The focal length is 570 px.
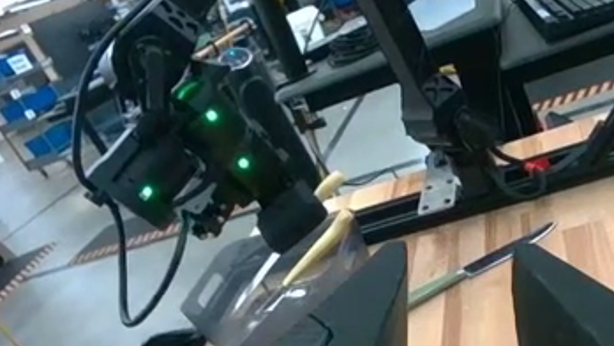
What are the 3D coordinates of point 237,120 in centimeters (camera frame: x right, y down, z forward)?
(-6.0, -4.7, 53.3)

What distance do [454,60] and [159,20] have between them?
65.6cm

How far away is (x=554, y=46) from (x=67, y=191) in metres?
5.800

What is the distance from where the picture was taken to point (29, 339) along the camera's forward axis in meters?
3.477

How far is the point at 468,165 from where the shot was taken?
2.242 feet

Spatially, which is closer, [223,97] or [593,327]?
[593,327]

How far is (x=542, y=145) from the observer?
74.6 centimetres

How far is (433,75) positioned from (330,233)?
21.4 cm

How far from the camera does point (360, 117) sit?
13.159ft

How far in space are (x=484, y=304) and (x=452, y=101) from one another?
235 mm

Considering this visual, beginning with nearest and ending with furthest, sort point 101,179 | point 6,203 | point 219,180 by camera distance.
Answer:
1. point 101,179
2. point 219,180
3. point 6,203

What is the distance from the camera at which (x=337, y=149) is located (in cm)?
367.8

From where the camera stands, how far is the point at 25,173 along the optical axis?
19.951ft

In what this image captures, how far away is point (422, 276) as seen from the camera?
2.086ft

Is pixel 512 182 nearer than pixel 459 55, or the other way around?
pixel 512 182

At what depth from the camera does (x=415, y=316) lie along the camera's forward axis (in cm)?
57.8

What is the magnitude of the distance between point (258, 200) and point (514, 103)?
0.644 metres

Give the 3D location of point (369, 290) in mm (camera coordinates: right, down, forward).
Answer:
(9, 17, 82)

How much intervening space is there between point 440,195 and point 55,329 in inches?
126.10

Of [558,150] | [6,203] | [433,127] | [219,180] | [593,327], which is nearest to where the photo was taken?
[593,327]

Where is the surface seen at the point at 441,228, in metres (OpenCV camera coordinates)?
(0.171, 0.070, 0.705)

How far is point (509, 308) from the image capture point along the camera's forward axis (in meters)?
0.519

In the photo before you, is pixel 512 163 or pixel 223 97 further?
pixel 512 163
